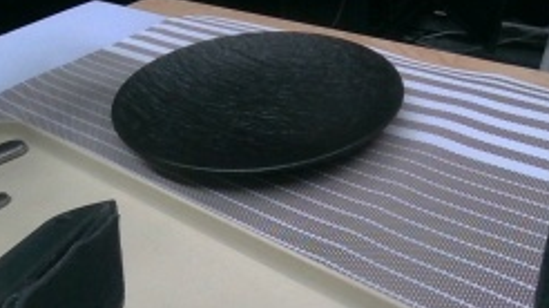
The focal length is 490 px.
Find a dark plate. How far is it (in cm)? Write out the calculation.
Position in the image: (253, 103)
Opposite edges: (112, 116), (403, 90)
Apparent span = √((403 - 112)² + (116 - 90)²) = 292 px
Physical span ≈ 20.2 cm
Depth = focal length · physical span / apparent span = 490 · 20.2 / 292 = 33.9 cm
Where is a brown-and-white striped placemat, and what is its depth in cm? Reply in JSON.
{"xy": [425, 217], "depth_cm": 27.0}
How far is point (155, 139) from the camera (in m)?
0.322
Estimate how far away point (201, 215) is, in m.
0.265
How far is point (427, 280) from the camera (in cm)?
23.6
